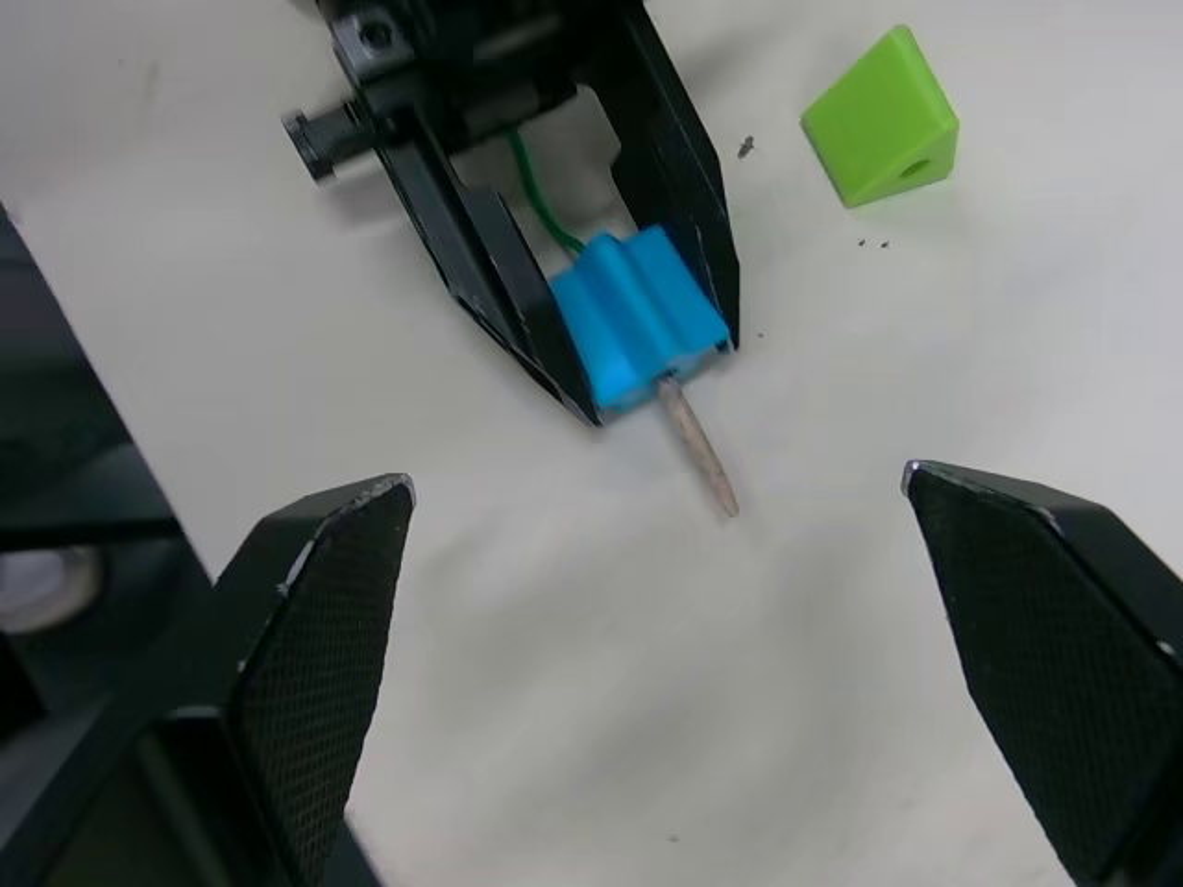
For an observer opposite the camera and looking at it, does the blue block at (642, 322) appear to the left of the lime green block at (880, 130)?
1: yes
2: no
2: no
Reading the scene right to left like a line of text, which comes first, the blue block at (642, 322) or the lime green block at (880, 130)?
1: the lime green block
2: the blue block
1: the lime green block
